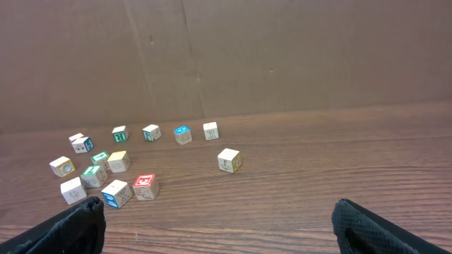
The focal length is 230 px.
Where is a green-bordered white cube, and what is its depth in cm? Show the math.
Pixel: (93, 176)
Edge pixels: (89, 167), (98, 186)
Apparent size = √((98 − 89)² + (186 − 167)²) = 21 px
Physical size ≈ 4.1 cm
Distance = focal length × physical size / apparent size = 230 × 4.1 / 21 = 44.9 cm
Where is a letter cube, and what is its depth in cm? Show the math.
Pixel: (116, 192)
Edge pixels: (107, 202), (128, 185)
Apparent size = √((128 − 107)² + (202 − 185)²) = 27 px
Physical size ≈ 4.2 cm
Distance = focal length × physical size / apparent size = 230 × 4.2 / 27 = 35.8 cm
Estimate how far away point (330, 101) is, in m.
0.586
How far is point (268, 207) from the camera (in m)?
0.324
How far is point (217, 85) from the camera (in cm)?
60.6
